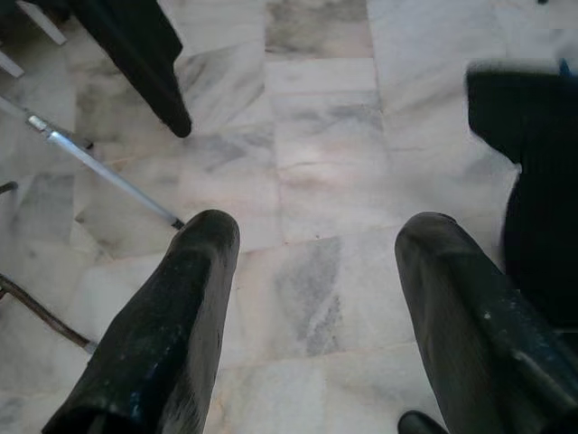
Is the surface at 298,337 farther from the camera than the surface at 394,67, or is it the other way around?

surface at 394,67

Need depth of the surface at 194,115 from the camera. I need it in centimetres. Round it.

97

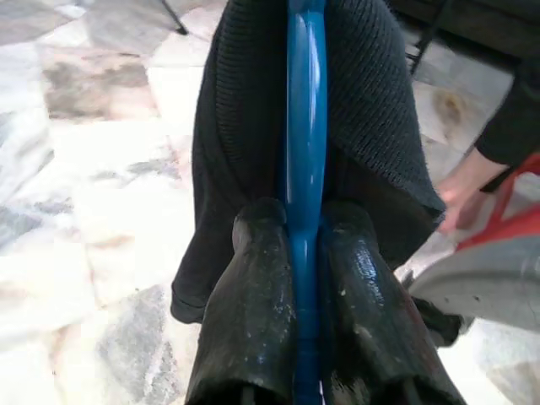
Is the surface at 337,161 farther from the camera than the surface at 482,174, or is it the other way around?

surface at 482,174

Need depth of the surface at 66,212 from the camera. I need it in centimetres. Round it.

82

